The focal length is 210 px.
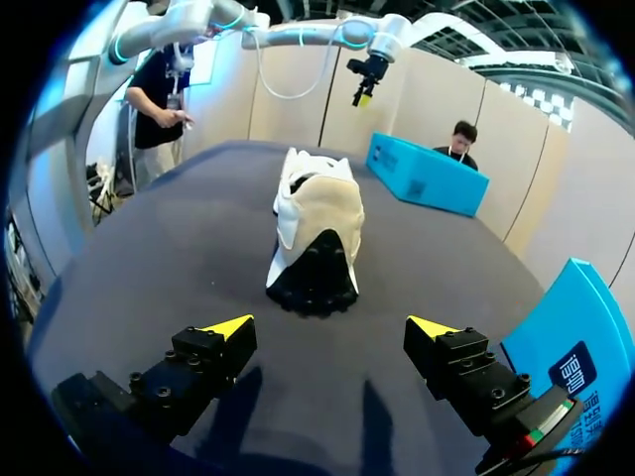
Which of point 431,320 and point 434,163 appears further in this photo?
point 434,163

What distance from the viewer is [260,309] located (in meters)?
0.18

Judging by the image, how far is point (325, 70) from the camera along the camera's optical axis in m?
1.29

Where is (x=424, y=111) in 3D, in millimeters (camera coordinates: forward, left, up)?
(1542, -877, 1249)

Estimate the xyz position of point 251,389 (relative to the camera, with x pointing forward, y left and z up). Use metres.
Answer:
(0.119, 0.059, -0.108)

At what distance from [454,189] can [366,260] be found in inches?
16.23

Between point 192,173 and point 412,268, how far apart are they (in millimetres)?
542

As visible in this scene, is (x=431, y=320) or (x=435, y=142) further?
(x=435, y=142)

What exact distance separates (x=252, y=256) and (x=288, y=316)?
95mm

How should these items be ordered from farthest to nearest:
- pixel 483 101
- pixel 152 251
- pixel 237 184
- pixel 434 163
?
pixel 483 101 > pixel 434 163 > pixel 237 184 > pixel 152 251

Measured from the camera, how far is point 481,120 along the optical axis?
4.524 ft

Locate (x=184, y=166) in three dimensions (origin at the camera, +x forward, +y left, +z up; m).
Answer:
(0.470, 0.431, 0.228)

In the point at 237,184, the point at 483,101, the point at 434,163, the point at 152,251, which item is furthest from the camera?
the point at 483,101

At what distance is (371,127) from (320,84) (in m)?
0.60

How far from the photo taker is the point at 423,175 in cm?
47.0

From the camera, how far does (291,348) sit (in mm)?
156

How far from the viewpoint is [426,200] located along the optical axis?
515 millimetres

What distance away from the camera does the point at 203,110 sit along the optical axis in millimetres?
1467

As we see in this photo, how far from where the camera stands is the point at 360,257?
0.916ft

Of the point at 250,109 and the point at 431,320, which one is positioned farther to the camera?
the point at 250,109

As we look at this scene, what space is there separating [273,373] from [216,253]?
16.1 cm

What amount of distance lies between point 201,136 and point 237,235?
6.946ft

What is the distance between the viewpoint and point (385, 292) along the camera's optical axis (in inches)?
9.18
